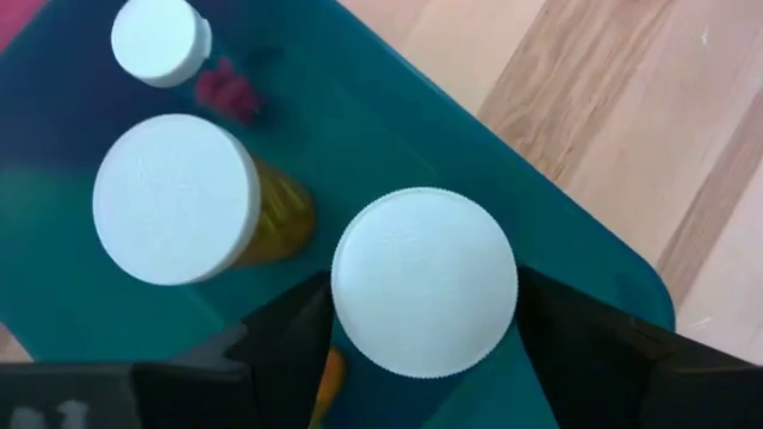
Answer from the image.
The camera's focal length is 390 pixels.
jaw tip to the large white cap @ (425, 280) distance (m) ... 0.026
